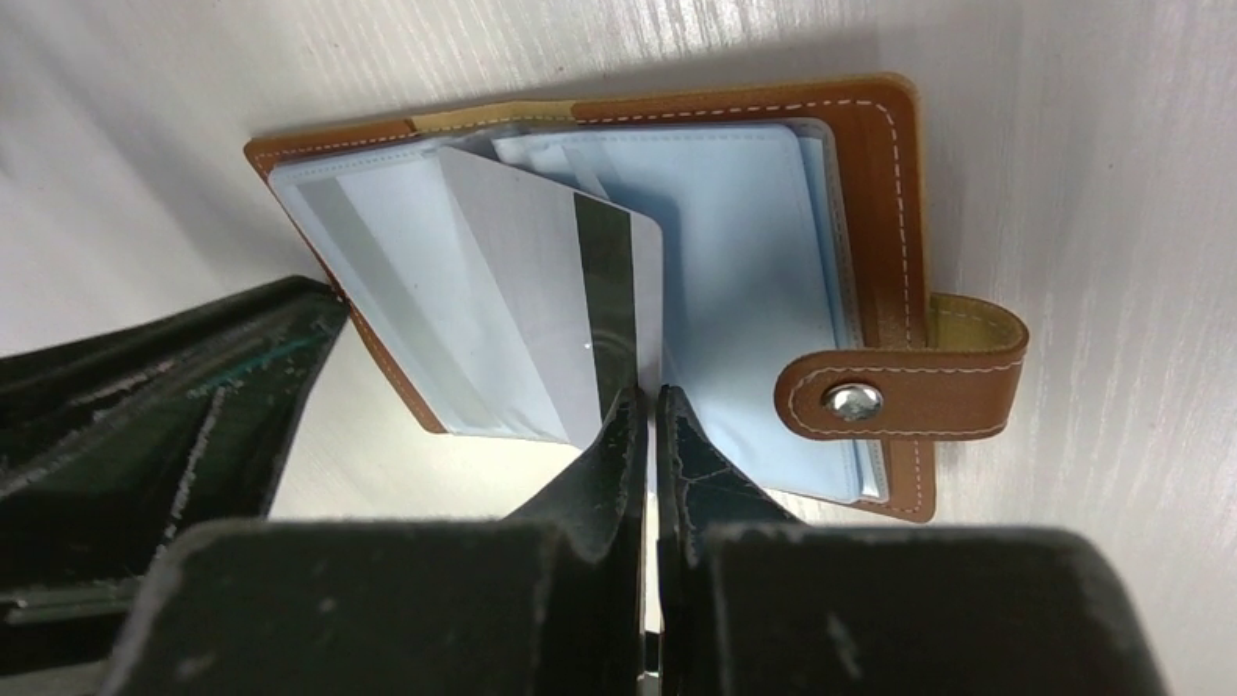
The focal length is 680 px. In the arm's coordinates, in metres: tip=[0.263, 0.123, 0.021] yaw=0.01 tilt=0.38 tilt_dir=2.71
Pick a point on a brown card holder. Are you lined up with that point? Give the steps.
Brown card holder: pixel (942, 352)
Where the gripper would land: (669, 364)
Offset right in the picture ~ 0.052 m
Offset up in the picture ~ 0.031 m
Picture right, in the arm's axes = (cos(yaw), sin(yaw)) = (cos(0.01), sin(0.01)) = (1.000, 0.010)
Picture up, in the arm's axes = (-sin(yaw), cos(yaw)) = (-0.010, 1.000)
Move = offset right * picture right + offset up * picture up = 0.052 * (1.000, 0.010) + 0.031 * (-0.010, 1.000) = (0.052, 0.032) m
New position = tip + move = (0.263, 0.123) + (0.052, 0.032) = (0.315, 0.155) m
Length of the move = sqrt(0.052**2 + 0.032**2) = 0.061 m
Lined up (within 0.02 m)? 0.061 >= 0.02, so no
